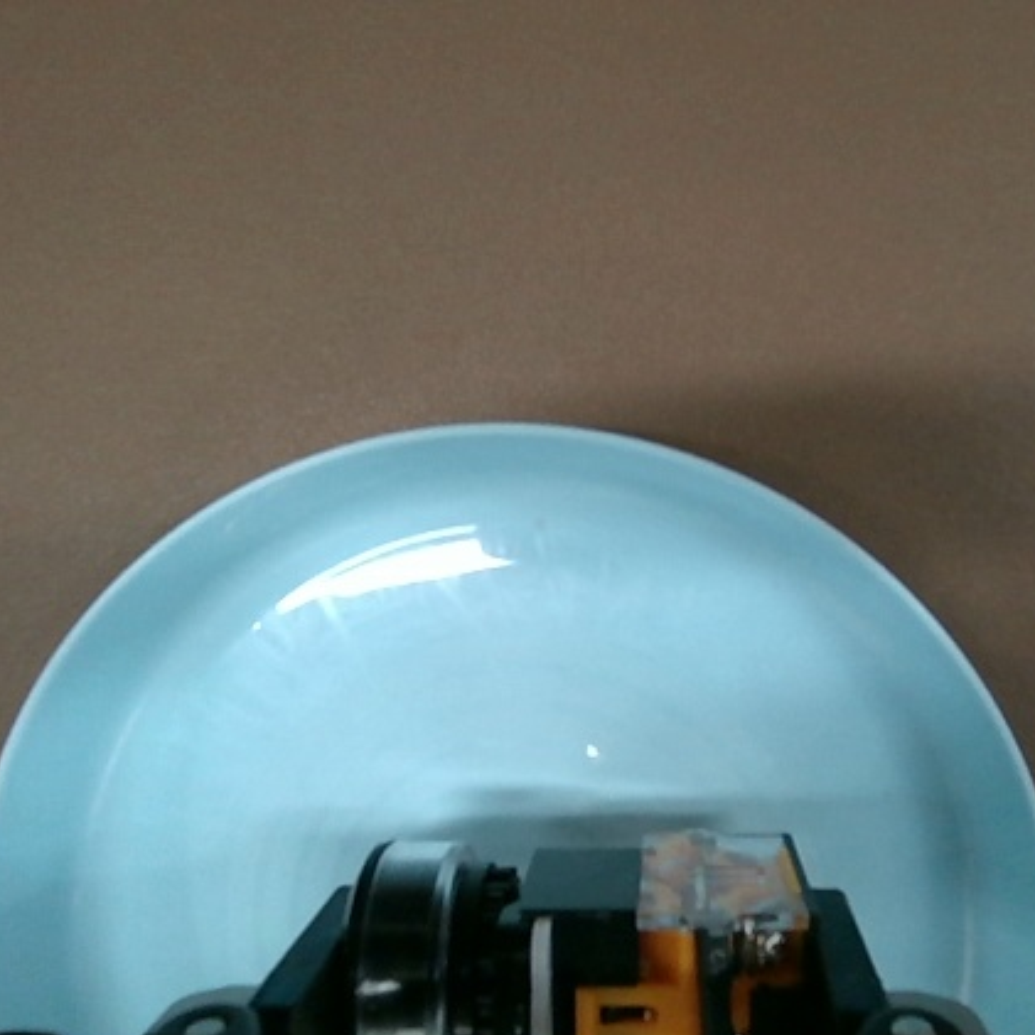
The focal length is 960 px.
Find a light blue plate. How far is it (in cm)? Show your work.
Location: (510, 640)
Edges: (11, 740), (1014, 746)
Span in the image = sqrt((1014 - 11)^2 + (746 - 740)^2) = 1003 px
True span: about 16.4 cm
Depth = focal length * true span / span in the image = 960 * 16.4 / 1003 = 15.7 cm
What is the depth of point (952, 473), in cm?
16.6
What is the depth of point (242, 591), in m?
0.159
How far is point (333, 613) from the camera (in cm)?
16.2
